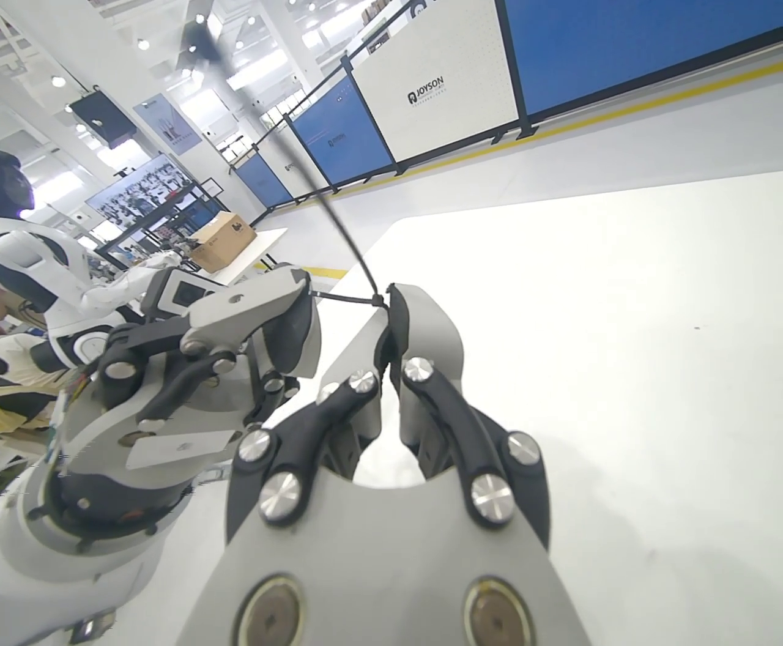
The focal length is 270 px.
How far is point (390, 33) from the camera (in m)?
2.219
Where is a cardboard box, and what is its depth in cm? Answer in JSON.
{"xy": [224, 238], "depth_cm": 156.2}
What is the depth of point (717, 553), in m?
0.159
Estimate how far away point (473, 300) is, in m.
0.386
